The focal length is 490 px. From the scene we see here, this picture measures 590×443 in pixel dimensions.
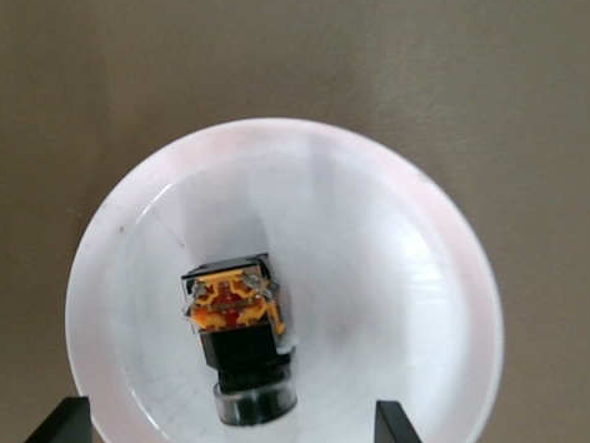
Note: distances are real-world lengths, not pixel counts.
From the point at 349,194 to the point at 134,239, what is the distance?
9.7 centimetres

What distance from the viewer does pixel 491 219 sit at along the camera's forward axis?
20.9 cm

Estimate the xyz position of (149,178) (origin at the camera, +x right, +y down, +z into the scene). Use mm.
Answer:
(-62, -18, 203)

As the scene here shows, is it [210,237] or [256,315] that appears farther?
[210,237]

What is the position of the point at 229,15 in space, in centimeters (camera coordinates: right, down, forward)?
(-2.8, -8.7, 20.6)

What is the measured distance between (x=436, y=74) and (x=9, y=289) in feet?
0.731

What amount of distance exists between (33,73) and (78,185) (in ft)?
0.179

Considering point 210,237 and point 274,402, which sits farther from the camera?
point 210,237

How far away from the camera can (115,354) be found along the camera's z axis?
222 millimetres

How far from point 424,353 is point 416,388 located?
0.017m

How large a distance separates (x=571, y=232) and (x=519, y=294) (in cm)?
3.3

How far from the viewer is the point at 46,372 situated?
0.236 meters

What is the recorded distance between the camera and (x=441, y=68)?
0.666 ft

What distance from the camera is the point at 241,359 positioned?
0.194m

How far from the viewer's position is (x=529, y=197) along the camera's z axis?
207 millimetres

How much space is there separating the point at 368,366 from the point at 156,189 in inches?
4.79

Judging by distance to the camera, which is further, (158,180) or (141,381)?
(141,381)

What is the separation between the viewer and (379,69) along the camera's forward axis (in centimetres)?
20.5

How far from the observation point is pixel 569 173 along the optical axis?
0.205 meters

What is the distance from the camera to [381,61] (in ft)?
0.670

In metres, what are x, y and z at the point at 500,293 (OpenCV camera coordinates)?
(0.089, 0.031, 0.213)
